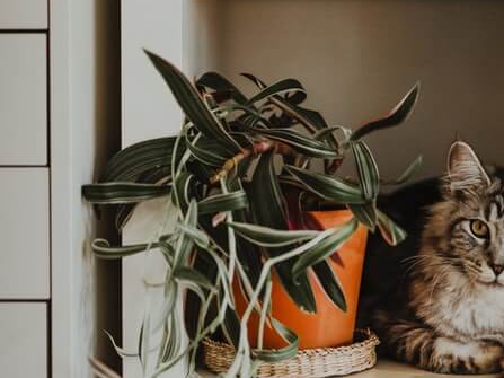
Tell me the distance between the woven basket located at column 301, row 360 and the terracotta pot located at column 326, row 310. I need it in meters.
0.049 meters

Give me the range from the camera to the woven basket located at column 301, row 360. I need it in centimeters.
132.9 centimeters

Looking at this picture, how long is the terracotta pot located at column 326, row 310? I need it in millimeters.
130 millimeters

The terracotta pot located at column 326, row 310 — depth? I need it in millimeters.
1346 millimeters

